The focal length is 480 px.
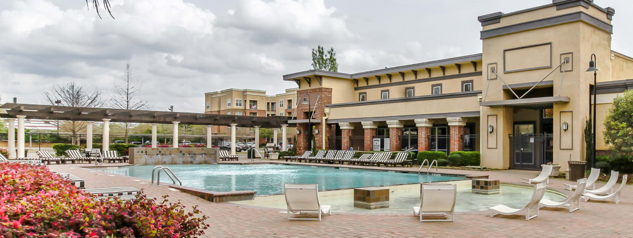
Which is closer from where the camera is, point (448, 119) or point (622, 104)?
point (622, 104)

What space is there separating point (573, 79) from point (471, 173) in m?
5.94

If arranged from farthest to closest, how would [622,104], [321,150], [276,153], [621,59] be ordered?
[276,153], [321,150], [621,59], [622,104]

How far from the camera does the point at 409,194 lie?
14234mm

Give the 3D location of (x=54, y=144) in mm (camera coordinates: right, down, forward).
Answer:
(-19199, 1881, 34275)

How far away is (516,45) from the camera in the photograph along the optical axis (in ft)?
75.4

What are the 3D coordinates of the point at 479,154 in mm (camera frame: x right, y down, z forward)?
(8385, 1826, 24942)

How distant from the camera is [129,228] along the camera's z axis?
3.70 meters

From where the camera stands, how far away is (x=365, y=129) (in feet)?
103

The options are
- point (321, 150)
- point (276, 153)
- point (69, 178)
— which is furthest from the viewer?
point (276, 153)

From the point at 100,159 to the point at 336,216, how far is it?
71.6 feet

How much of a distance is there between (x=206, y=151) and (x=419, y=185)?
17.6m

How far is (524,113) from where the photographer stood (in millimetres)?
25340

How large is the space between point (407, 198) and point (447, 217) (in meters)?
4.20

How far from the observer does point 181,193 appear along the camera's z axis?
12.1m

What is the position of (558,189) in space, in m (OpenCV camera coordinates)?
(7.09, 2.08, 14.33)

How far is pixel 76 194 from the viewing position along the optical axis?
489 cm

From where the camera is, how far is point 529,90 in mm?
21748

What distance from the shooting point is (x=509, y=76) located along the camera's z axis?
2333cm

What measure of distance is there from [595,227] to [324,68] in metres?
40.6

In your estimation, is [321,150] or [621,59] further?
[321,150]

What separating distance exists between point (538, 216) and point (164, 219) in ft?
25.8

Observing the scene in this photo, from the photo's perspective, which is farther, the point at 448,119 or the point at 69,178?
the point at 448,119
